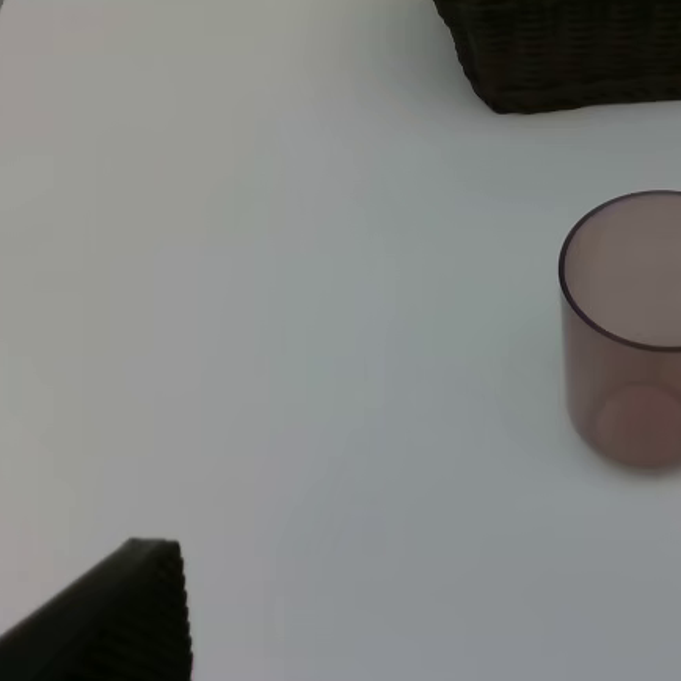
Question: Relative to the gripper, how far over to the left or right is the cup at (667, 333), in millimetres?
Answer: Right: 71 millimetres.

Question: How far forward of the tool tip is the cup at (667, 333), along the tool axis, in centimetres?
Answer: ~21.1 centimetres.

